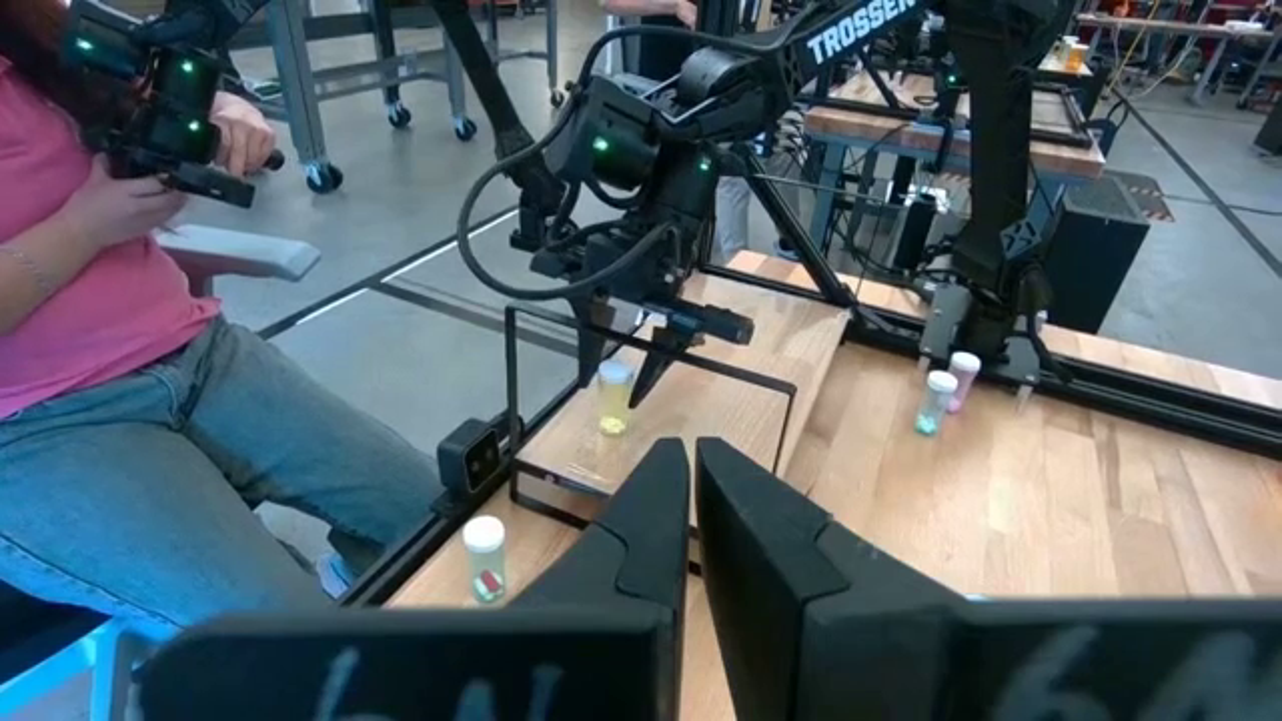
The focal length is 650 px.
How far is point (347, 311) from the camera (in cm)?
257.6
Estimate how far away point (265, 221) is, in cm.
322.6
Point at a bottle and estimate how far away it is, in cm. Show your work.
Pixel: (942, 383)
Edges: (927, 433), (945, 371)
Size in pixels = sqrt((945 - 927)^2 + (433 - 371)^2) = 65 px
True size ≈ 6.7 cm
Depth = focal length * true size / size in pixels = 650 * 6.7 / 65 = 67.0 cm
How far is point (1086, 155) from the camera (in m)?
1.627
